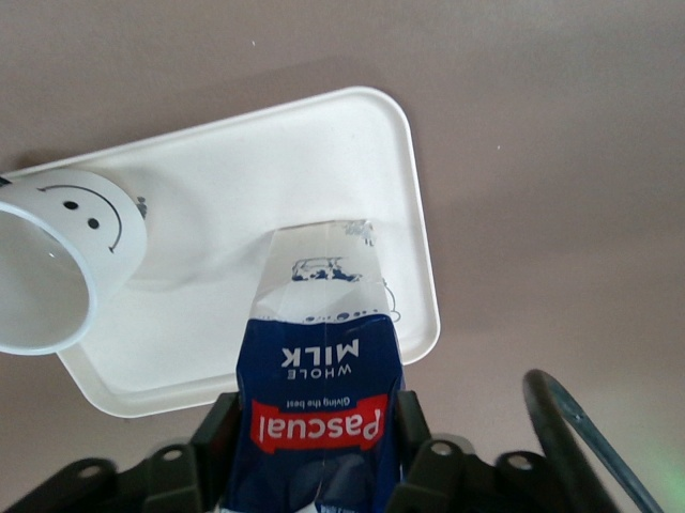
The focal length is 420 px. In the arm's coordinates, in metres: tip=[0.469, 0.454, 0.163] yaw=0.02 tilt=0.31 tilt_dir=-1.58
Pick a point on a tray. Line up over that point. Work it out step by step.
Tray: at (324, 157)
Spot straight below the gripper: (329, 247)
Error right in the picture ~ -0.002 m
Error up in the picture ~ 0.068 m
Picture right, in the arm's axes = (cos(yaw), sin(yaw)) = (cos(0.02), sin(0.02)) = (1.000, 0.020)
Picture up, in the arm's axes = (-sin(yaw), cos(yaw)) = (-0.020, 1.000)
Move = error right * picture right + error up * picture up = -0.002 * (1.000, 0.020) + 0.068 * (-0.020, 1.000) = (-0.003, 0.068) m
New position = tip + move = (0.469, 0.454) + (-0.003, 0.068) = (0.466, 0.522) m
Distance to move = sqrt((-0.003)**2 + 0.068**2) = 0.068 m
Already lined up (within 0.02 m)? 0.068 >= 0.02, so no
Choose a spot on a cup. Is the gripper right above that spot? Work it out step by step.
Cup: at (72, 229)
Spot straight below the gripper: (329, 247)
Error right in the picture ~ -0.134 m
Error up in the picture ~ 0.047 m
Picture right, in the arm's axes = (cos(yaw), sin(yaw)) = (cos(0.02), sin(0.02)) = (1.000, 0.020)
Picture up, in the arm's axes = (-sin(yaw), cos(yaw)) = (-0.020, 1.000)
Move = error right * picture right + error up * picture up = -0.134 * (1.000, 0.020) + 0.047 * (-0.020, 1.000) = (-0.135, 0.044) m
New position = tip + move = (0.469, 0.454) + (-0.135, 0.044) = (0.334, 0.498) m
Distance to move = sqrt((-0.135)**2 + 0.044**2) = 0.142 m
Lined up (within 0.02 m)? 0.142 >= 0.02, so no
